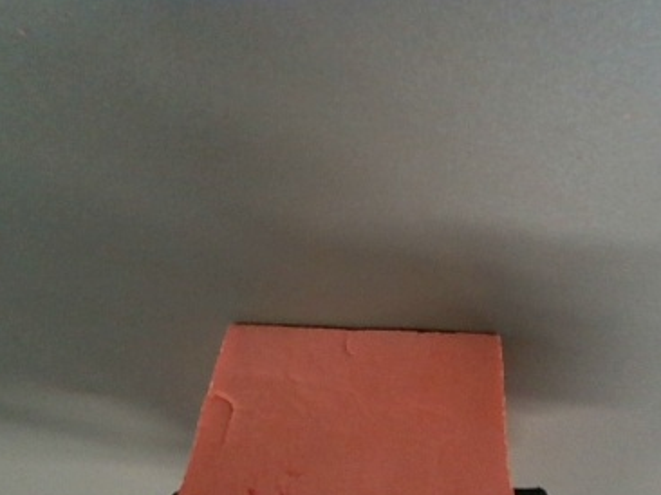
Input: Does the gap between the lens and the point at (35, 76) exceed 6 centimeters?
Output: Yes
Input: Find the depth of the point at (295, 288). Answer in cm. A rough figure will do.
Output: 16 centimeters from the camera.
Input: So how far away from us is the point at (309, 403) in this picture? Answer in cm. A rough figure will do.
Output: I'd estimate 14 centimeters.
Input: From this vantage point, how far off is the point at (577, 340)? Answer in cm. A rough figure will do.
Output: It's about 15 centimeters away.
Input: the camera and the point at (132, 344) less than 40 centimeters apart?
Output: Yes
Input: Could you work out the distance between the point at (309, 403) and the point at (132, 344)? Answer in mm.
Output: Close to 54 millimeters.
